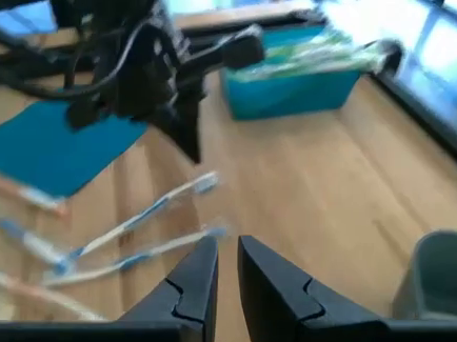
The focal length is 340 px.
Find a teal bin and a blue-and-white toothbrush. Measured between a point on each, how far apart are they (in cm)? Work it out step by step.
Teal bin: at (313, 93), depth ≈ 45.5 cm
Blue-and-white toothbrush: at (205, 183), depth ≈ 40.4 cm
Gap across the image ≈ 18.9 cm
Depth gap = 45.5 − 40.4 = 5.1 cm
Distance = √(gap across the image² + depth gap²) = √(18.9² + 5.1²) = 19.6 cm
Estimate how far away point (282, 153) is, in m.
0.43
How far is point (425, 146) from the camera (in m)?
0.43
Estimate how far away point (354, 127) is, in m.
0.46
